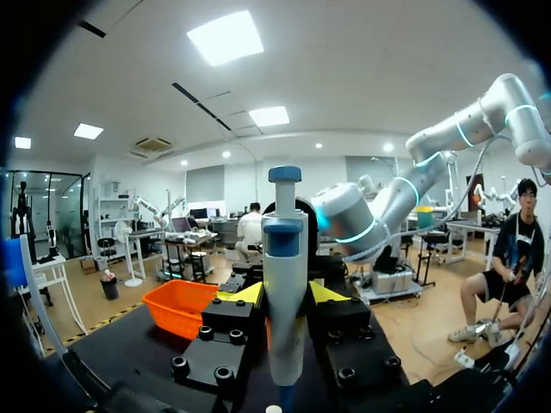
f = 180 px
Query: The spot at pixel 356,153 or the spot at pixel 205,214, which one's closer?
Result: the spot at pixel 356,153
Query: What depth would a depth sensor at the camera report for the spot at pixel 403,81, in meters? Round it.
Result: 1.5 m
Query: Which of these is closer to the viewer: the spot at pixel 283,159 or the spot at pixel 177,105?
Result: the spot at pixel 177,105
